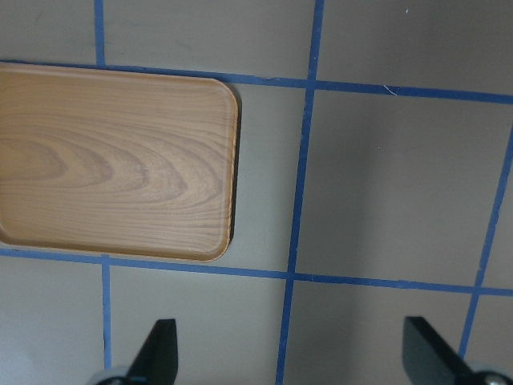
For the next grasp on the tray @ x=118, y=160, shift left or shift right?
(a) left
(b) right
(a) left
up/down in my cam frame to face the tray @ x=118, y=160
(a) up
(b) down
(a) up
how far ahead along the gripper direction is the tray @ x=118, y=160
(a) 16.3 cm
(b) 30.2 cm
(b) 30.2 cm
